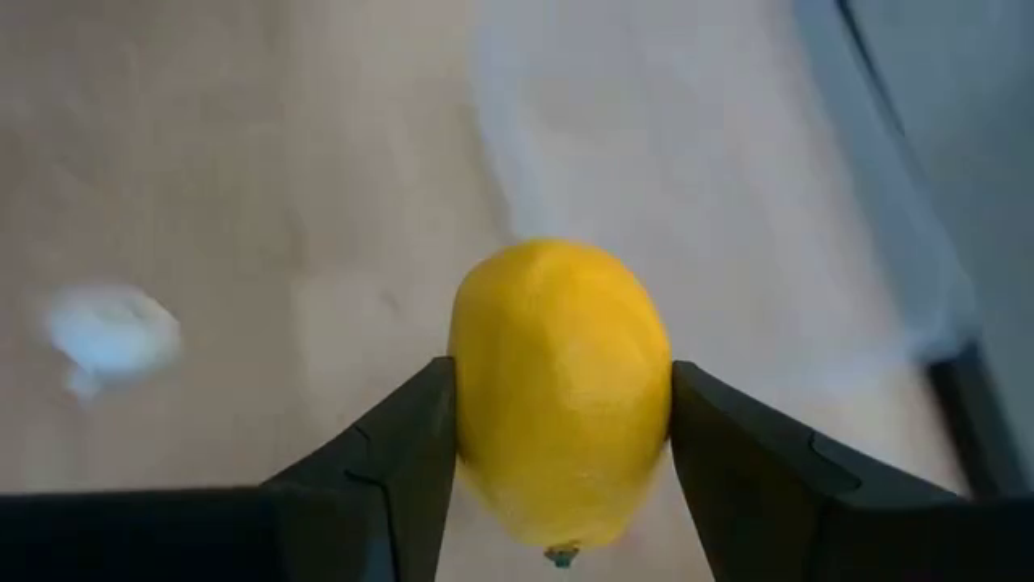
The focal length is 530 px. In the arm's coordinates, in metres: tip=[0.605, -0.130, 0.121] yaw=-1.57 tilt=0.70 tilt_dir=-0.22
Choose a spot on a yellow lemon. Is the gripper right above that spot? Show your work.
Yellow lemon: at (561, 388)
Spot straight below the gripper: (572, 383)
Offset right in the picture ~ -0.007 m
Offset up in the picture ~ -0.004 m
Picture right, in the arm's axes = (cos(yaw), sin(yaw)) = (cos(-1.57), sin(-1.57)) = (0.001, -1.000)
Picture up, in the arm's axes = (-sin(yaw), cos(yaw)) = (1.000, 0.001)
Move = offset right * picture right + offset up * picture up = -0.007 * (0.001, -1.000) + (-0.004) * (1.000, 0.001) = (-0.004, 0.007) m
Goal = tip + move = (0.605, -0.130) + (-0.004, 0.007) = (0.601, -0.123) m
Distance to move = sqrt((-0.004)**2 + 0.007**2) = 0.008 m
Lined up (within 0.02 m)? 0.008 < 0.02, so yes
